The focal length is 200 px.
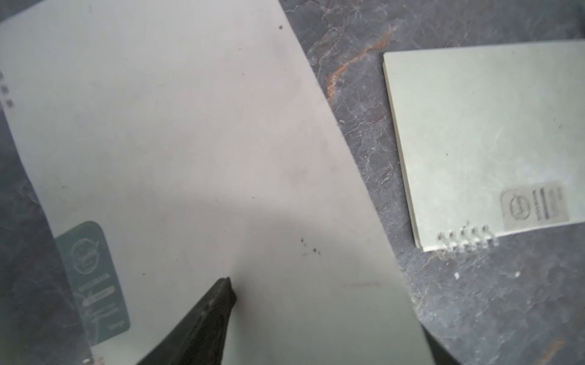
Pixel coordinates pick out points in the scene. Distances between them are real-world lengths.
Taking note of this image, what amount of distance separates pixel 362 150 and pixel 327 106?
0.138ft

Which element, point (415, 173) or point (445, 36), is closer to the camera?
point (415, 173)

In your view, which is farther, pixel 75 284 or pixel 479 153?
pixel 479 153

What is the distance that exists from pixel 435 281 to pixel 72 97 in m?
0.267

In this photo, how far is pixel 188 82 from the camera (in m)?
0.117

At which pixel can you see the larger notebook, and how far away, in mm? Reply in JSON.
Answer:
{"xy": [189, 141], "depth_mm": 112}

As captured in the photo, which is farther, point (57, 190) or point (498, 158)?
point (498, 158)

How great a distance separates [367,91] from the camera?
6.61 inches

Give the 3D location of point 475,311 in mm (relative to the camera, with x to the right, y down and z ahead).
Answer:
(136, 96, 154)

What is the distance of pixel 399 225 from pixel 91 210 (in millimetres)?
203

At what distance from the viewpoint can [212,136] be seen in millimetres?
111

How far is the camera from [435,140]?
0.534ft

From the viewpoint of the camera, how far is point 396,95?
16.6 centimetres

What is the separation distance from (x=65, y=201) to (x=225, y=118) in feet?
0.356

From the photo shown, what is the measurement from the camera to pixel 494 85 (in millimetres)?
175

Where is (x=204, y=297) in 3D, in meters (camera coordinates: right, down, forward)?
(-0.035, 0.044, 0.080)

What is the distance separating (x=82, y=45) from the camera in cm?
12.4

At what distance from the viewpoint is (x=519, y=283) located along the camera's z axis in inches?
6.28
